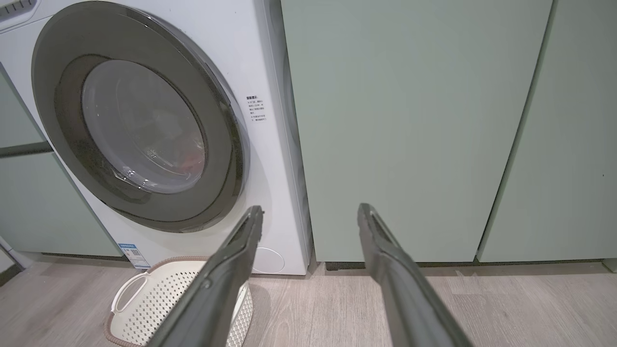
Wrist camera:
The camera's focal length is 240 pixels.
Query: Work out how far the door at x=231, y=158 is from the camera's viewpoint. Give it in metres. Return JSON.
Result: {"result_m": 0.474}
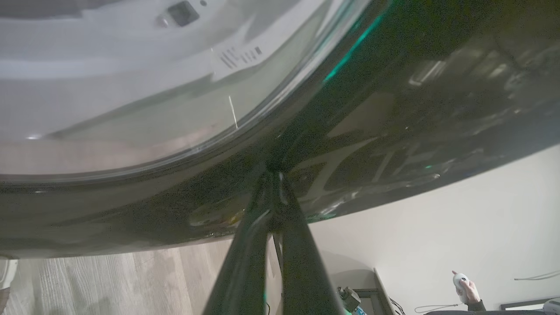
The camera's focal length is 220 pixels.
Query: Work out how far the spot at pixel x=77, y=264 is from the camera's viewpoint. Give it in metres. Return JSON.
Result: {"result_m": 0.479}
